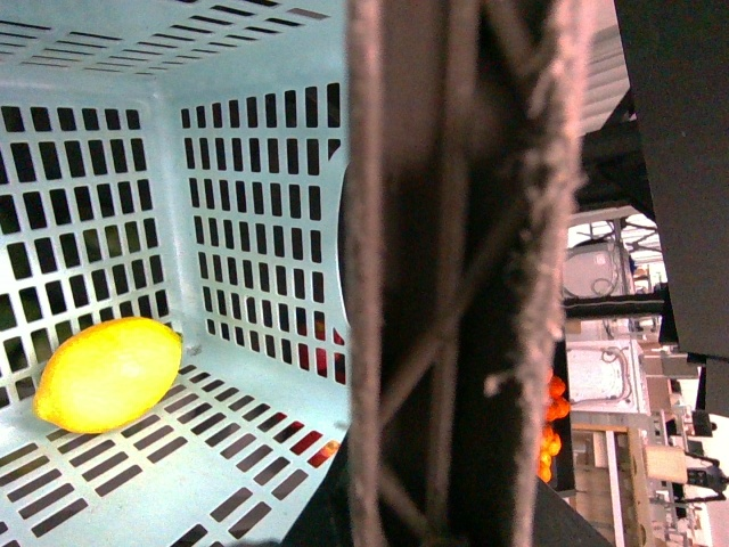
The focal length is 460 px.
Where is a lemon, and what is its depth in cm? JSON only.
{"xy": [107, 374], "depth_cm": 26.4}
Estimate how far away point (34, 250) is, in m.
0.257
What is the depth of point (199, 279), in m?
0.339
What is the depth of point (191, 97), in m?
0.284
